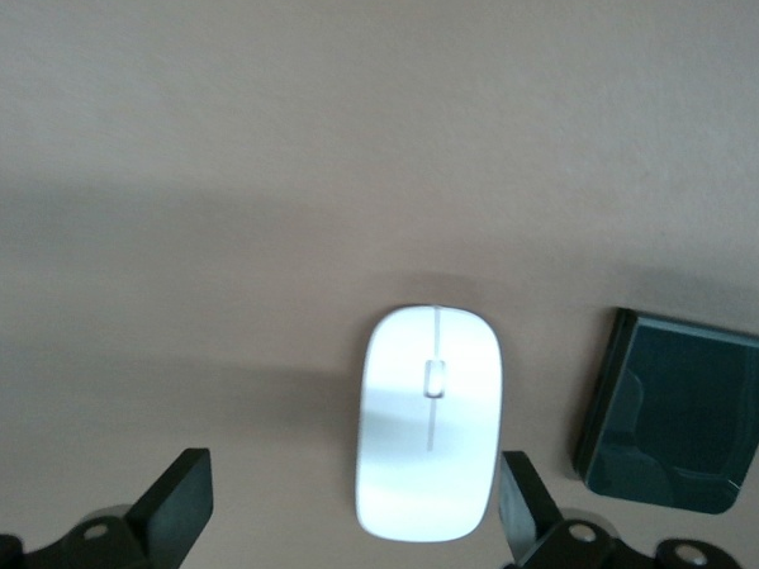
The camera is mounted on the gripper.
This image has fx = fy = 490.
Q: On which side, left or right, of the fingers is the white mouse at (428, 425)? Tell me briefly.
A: Right.
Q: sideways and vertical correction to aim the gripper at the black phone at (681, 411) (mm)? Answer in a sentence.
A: You'd go 138 mm right and 8 mm up.
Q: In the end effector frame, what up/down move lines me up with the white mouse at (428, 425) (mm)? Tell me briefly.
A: Target offset 8 mm up.
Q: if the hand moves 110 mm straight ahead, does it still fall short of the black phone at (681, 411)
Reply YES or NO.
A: NO
